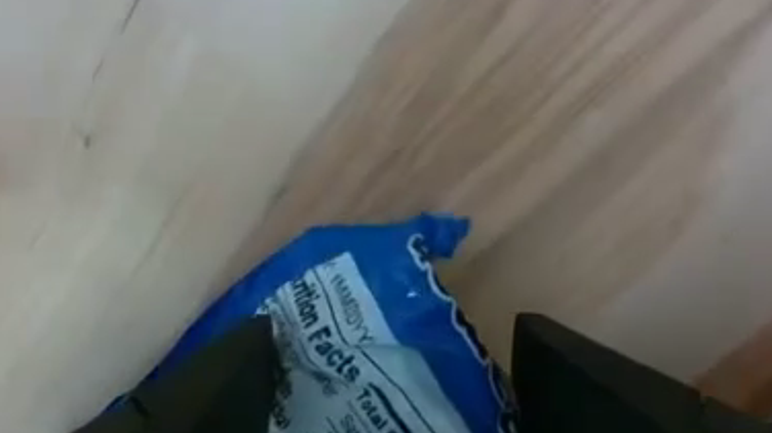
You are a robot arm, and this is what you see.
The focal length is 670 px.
Question: How far must the fingertips go to be at the blue-and-white Maruchan noodle packet located at <374, 390>? In inches, please. Just the number.
Answer: 0.6

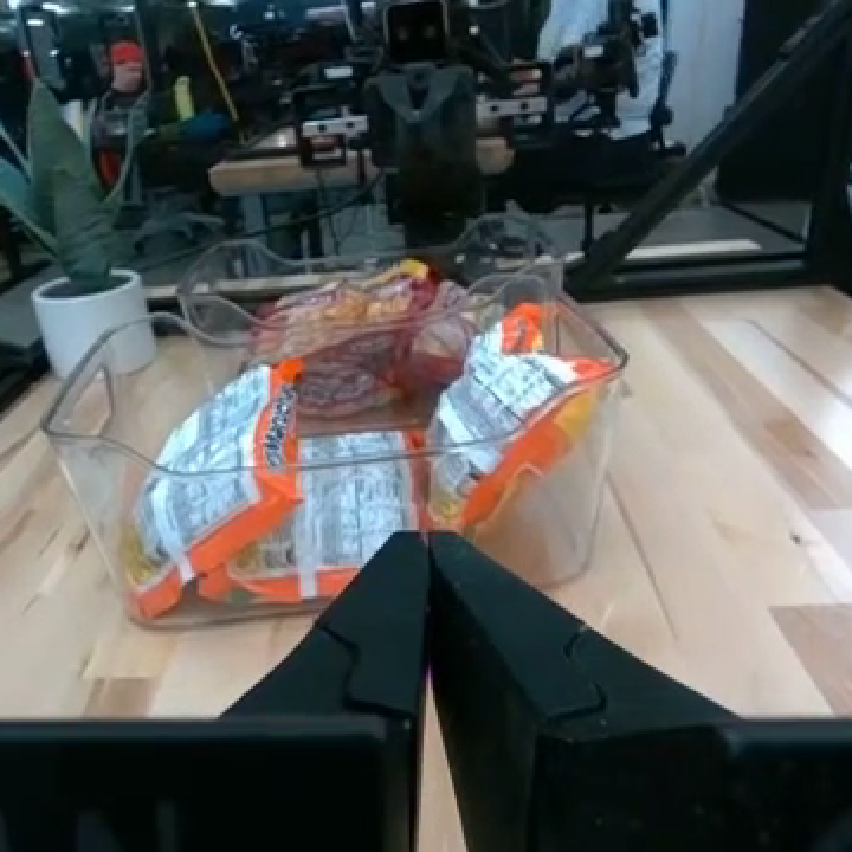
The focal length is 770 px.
Question: How far must the fingertips go to be at the orange packets located at <285, 486>? In inches, please. Just the number.
Answer: 9.8

